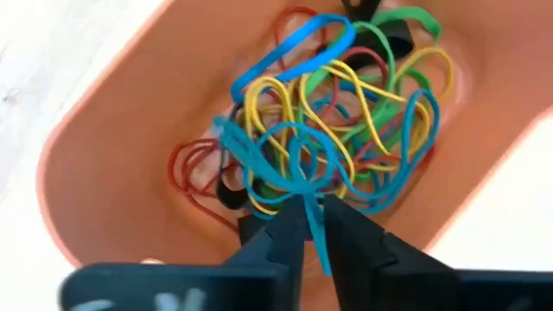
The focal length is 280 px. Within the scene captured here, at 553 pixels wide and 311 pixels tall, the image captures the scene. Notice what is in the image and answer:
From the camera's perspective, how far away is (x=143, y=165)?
138 millimetres

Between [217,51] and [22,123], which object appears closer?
[217,51]

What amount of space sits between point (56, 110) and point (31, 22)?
5.4cm

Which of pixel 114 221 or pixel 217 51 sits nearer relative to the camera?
pixel 114 221

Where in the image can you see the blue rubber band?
[304,183]

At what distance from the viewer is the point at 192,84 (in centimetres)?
13.6

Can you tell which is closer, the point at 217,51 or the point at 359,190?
the point at 217,51

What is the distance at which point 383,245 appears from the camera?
65 millimetres

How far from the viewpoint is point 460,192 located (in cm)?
12.7

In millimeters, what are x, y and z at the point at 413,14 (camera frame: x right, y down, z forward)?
(76, -81, 156)

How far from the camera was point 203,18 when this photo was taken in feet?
0.360

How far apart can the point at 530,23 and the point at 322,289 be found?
15.9 cm

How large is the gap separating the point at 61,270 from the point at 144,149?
10.6 centimetres

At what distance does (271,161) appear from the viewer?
0.138 metres

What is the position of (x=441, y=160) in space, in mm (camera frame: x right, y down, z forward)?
(90, 1, 154)

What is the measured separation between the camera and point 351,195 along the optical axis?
151 mm

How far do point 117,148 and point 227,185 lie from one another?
0.060m

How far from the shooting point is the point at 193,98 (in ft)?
0.483
